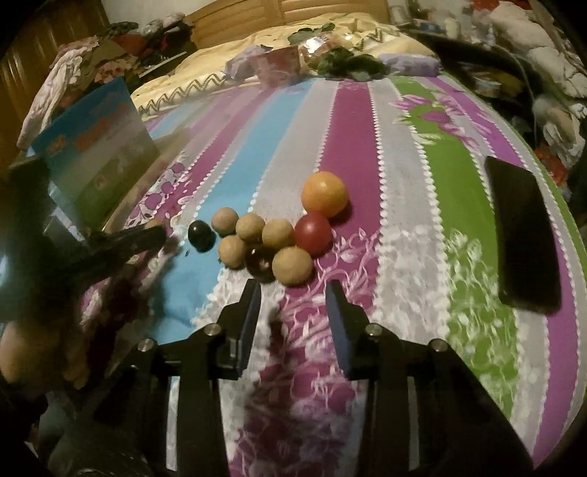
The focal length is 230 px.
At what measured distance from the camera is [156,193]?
261mm

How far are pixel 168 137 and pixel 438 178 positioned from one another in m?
0.43

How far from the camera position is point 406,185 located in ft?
0.59

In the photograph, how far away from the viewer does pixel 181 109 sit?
57.5 centimetres

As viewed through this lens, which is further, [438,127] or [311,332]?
[438,127]

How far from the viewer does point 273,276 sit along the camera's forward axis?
0.16m

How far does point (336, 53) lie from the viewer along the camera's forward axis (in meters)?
0.39

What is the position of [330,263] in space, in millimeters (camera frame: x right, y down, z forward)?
(29, 21, 158)

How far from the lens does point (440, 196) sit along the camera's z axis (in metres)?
0.16

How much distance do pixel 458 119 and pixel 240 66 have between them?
22.55 inches

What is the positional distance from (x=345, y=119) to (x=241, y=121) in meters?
0.19

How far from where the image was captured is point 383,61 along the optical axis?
38.4 cm

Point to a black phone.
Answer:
(523, 235)

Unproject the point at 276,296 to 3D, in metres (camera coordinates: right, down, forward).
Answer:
(-0.009, 0.044, 0.151)

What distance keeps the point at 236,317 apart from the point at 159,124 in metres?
0.70

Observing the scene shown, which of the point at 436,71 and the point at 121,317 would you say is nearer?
the point at 121,317

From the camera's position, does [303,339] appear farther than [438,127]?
No

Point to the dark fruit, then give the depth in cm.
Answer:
[261, 262], 15.9 cm

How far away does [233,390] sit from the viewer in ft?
0.37
